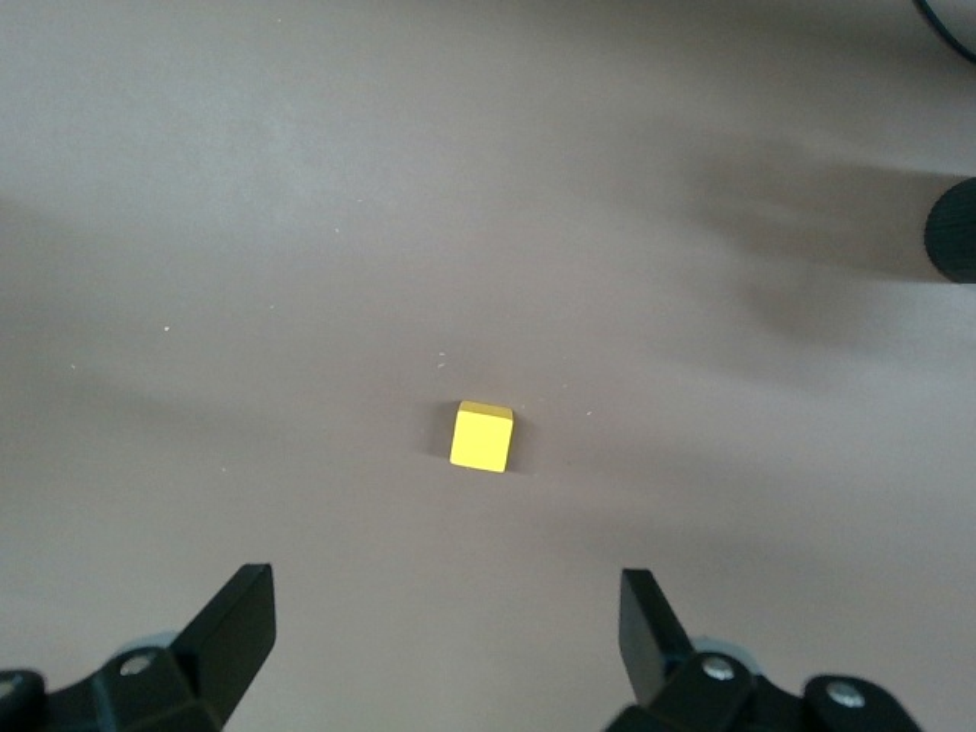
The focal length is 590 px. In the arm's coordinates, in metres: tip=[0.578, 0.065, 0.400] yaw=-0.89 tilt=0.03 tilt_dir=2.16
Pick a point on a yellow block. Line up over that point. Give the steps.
Yellow block: pixel (482, 427)
Going straight down, the gripper lands at: (489, 383)
Gap right in the picture ≈ -0.006 m
Gap up in the picture ≈ -0.033 m
Picture right, in the arm's axes = (cos(yaw), sin(yaw)) = (cos(-0.89), sin(-0.89)) = (0.629, -0.777)
Picture up, in the arm's axes = (-sin(yaw), cos(yaw)) = (0.777, 0.629)
Move = gap right × picture right + gap up × picture up = -0.006 × (0.629, -0.777) + (-0.033) × (0.777, 0.629) = (-0.029, -0.016) m
Target = tip + move = (0.578, 0.065) + (-0.029, -0.016) = (0.549, 0.049) m
Length of the move = √((-0.029)² + (-0.016)²) = 0.033 m
Lined up before moving (within 0.02 m)? 0.033 ≥ 0.02, so no
